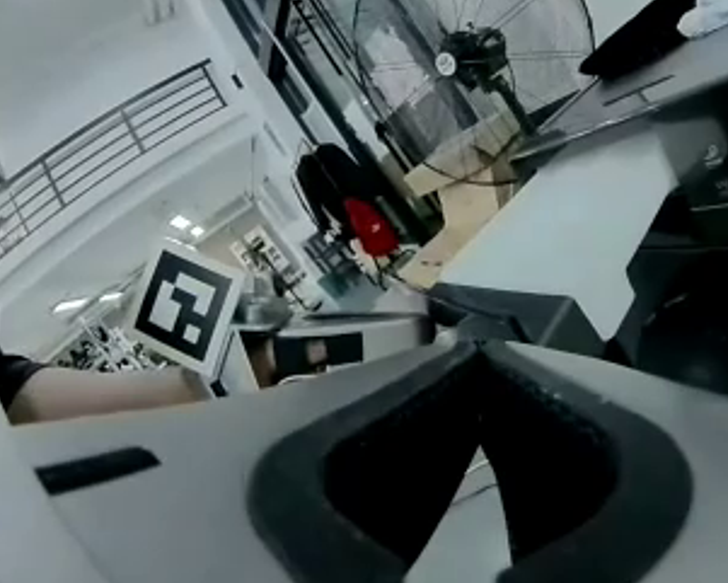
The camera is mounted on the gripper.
Question: distance from camera to the spot at pixel 296,56? Use centimeters.
Answer: 318

Question: Can you tell how far the spot at pixel 250,131 is from the camera? Use centimeters.
Answer: 522

Question: Guess how far the spot at pixel 422,95 is from the lens. Use centimeters.
Answer: 210

Question: Does the gap between the lens and the spot at pixel 671,52 exceed 60 cm?
Answer: nope

Question: Find the distance between the spot at pixel 260,192 and the camera. Use centimeters.
Answer: 563

Question: What is the Euclidean distance between the spot at pixel 250,131 and the spot at pixel 576,388? Use centimeters.
Answer: 591

